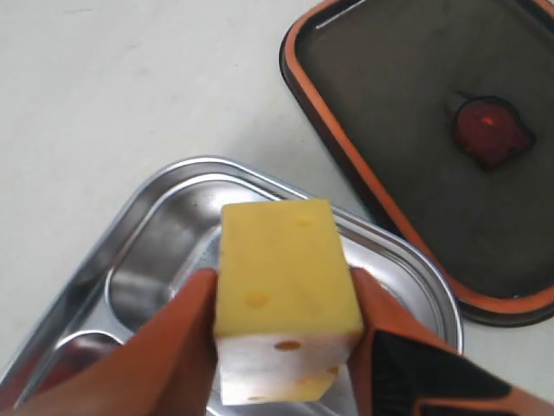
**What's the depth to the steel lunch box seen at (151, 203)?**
around 19.7 cm

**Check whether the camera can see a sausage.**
no

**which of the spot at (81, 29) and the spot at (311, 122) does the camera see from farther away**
the spot at (81, 29)

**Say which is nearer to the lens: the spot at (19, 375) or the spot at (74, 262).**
the spot at (19, 375)

